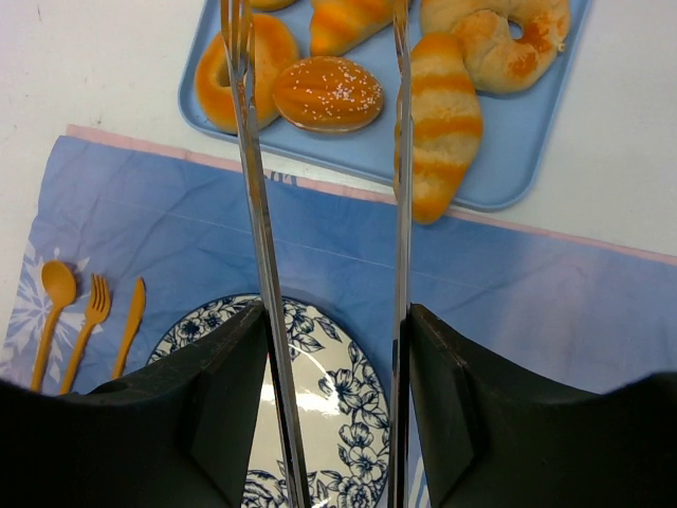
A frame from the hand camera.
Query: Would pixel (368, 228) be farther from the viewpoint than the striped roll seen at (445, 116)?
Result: yes
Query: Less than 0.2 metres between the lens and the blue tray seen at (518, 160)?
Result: no
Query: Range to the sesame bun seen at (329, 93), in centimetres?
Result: 29.9 centimetres
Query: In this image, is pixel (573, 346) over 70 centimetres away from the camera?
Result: no
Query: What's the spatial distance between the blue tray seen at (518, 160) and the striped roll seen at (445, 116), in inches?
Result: 3.3 inches
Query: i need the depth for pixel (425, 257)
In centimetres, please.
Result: 32.9 centimetres
